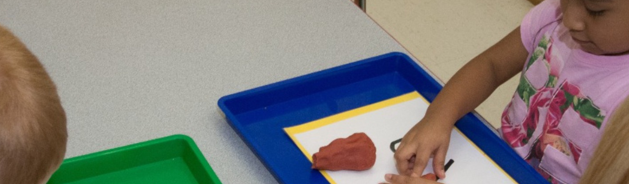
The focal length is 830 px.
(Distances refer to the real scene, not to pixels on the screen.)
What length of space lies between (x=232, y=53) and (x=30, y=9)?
1.12 feet

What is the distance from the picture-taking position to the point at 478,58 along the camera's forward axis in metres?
1.36

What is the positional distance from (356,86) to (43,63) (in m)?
0.47

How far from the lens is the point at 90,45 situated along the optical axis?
1.31 metres

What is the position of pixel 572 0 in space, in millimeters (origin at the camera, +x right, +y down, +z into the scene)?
(332, -118, 1065)

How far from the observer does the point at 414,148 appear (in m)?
1.09

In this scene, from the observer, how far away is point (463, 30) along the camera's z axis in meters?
2.84

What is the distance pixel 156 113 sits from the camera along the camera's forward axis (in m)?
1.18

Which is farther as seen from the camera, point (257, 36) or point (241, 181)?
point (257, 36)

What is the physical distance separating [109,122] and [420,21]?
72.2 inches

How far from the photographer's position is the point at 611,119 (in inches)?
25.6

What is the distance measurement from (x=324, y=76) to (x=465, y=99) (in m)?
0.21

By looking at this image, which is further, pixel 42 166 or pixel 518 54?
pixel 518 54

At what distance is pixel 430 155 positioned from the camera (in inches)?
43.7

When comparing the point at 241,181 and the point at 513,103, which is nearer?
the point at 241,181

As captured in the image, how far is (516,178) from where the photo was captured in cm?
113

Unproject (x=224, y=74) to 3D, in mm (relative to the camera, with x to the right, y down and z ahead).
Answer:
(-137, -27, 1272)

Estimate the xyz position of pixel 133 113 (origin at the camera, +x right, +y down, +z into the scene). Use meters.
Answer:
(-0.25, 0.03, 1.17)

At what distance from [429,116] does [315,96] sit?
179 millimetres

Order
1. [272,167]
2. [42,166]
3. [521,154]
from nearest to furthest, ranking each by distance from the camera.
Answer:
[42,166]
[272,167]
[521,154]

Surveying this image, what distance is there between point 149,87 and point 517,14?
2.02 m

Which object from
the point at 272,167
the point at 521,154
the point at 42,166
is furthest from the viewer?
the point at 521,154

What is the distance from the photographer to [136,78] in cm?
125
